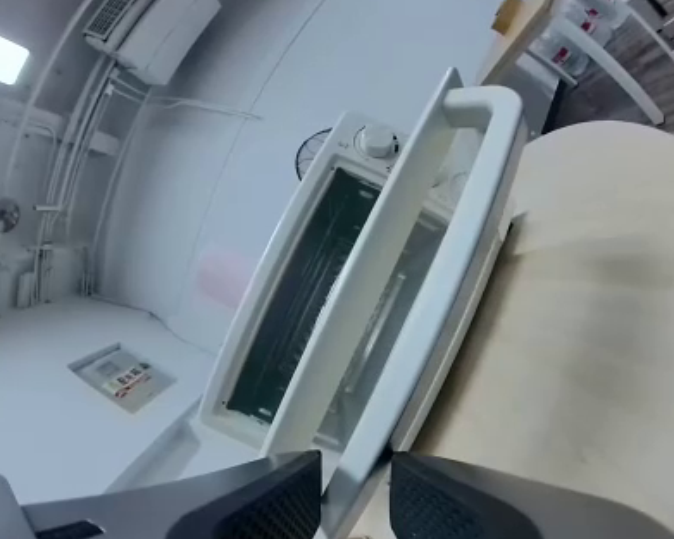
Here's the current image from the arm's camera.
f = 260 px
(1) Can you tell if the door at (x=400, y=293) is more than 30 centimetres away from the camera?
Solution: yes
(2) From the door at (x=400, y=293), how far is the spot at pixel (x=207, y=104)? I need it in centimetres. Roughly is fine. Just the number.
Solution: 226
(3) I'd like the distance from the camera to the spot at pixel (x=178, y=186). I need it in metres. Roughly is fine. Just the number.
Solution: 1.91
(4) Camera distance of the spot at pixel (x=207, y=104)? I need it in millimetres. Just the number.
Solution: 1872
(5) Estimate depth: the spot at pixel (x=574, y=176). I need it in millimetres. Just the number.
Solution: 228
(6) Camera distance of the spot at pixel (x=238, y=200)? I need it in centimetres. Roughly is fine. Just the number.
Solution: 187
